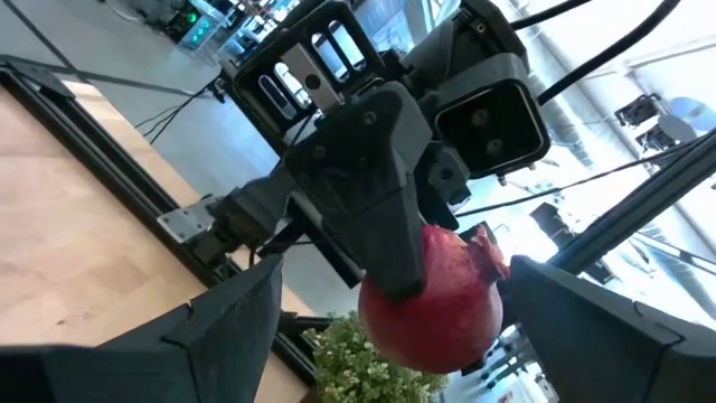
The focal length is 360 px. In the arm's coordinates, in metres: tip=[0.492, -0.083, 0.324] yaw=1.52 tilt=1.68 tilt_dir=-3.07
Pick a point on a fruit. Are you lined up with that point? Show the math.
Fruit: pixel (431, 302)
Spot straight below the gripper: (394, 268)
Gap right in the image ~ 0.013 m
Gap up in the image ~ -0.004 m
Image right, in the arm's axes = (cos(yaw), sin(yaw)) = (cos(1.52), sin(1.52)) = (0.051, 0.999)
Image up, in the arm's axes = (-sin(yaw), cos(yaw)) = (-0.999, 0.051)
Move = gap right * image right + gap up * image up = 0.013 * (0.051, 0.999) + (-0.004) * (-0.999, 0.051) = (0.005, 0.013) m
Goal = tip + move = (0.492, -0.083) + (0.005, 0.013) = (0.497, -0.070) m
Distance to move = sqrt(0.005**2 + 0.013**2) = 0.014 m
Lined up (within 0.02 m)? 0.014 < 0.02, so yes
